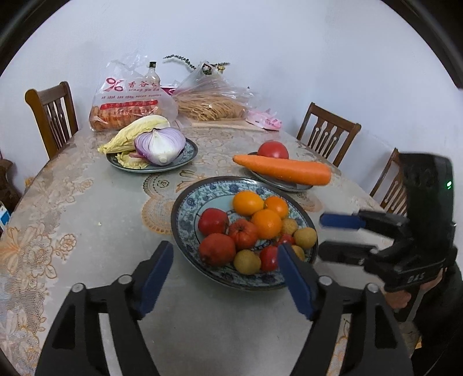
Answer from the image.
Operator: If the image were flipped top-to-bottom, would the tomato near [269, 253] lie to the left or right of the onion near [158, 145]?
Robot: Right
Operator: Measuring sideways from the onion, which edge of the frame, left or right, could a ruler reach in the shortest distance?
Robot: Left
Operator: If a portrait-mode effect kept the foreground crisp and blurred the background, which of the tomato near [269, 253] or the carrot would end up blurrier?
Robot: The carrot
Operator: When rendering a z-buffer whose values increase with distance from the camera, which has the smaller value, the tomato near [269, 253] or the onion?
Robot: The tomato
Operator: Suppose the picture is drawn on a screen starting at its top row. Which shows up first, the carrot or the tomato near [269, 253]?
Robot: The carrot
